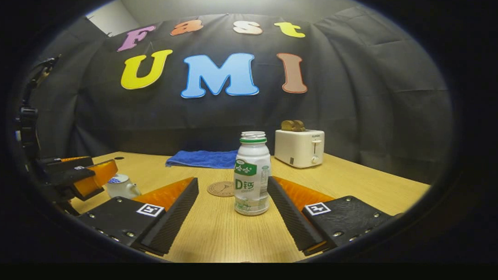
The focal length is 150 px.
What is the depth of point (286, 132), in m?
0.50
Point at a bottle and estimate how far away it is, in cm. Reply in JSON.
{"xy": [252, 174], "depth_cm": 20.5}
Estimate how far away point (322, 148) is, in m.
0.43
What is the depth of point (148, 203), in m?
0.09
